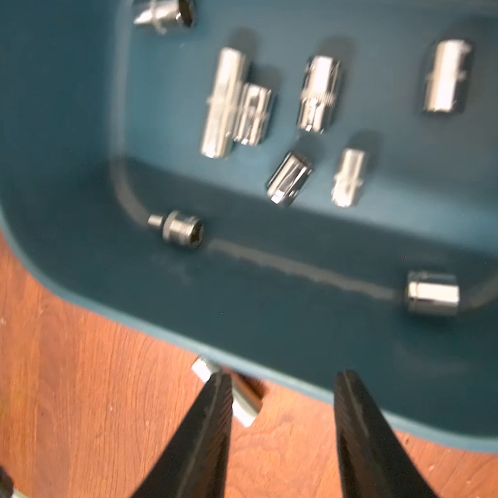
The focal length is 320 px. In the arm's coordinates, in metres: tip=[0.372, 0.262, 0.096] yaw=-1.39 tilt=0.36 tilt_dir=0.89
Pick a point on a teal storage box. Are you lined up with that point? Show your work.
Teal storage box: pixel (52, 128)
Spot straight below the gripper: (321, 302)
Gap right in the picture ≈ -0.131 m
Gap up in the picture ≈ 0.075 m
Picture right, in the arm's axes = (cos(yaw), sin(yaw)) = (cos(-1.39), sin(-1.39)) = (0.180, -0.984)
Picture up, in the arm's axes = (-sin(yaw), cos(yaw)) = (0.984, 0.180)
Move = gap right × picture right + gap up × picture up = -0.131 × (0.180, -0.984) + 0.075 × (0.984, 0.180) = (0.050, 0.142) m
New position = tip + move = (0.372, 0.262) + (0.050, 0.142) = (0.422, 0.404) m
Length of the move = √(0.050² + 0.142²) = 0.151 m
Lined up (within 0.02 m)? 0.151 ≥ 0.02, so no
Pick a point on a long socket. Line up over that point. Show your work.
Long socket: pixel (246, 398)
Spot straight below the gripper: (321, 302)
Gap right in the picture ≈ -0.045 m
Gap up in the picture ≈ -0.070 m
Picture right, in the arm's axes = (cos(yaw), sin(yaw)) = (cos(-1.39), sin(-1.39)) = (0.180, -0.984)
Picture up, in the arm's axes = (-sin(yaw), cos(yaw)) = (0.984, 0.180)
Move = gap right × picture right + gap up × picture up = -0.045 × (0.180, -0.984) + (-0.070) × (0.984, 0.180) = (-0.077, 0.032) m
New position = tip + move = (0.372, 0.262) + (-0.077, 0.032) = (0.295, 0.294) m
Length of the move = √((-0.077)² + 0.032²) = 0.083 m
Already lined up (within 0.02 m)? 0.083 ≥ 0.02, so no
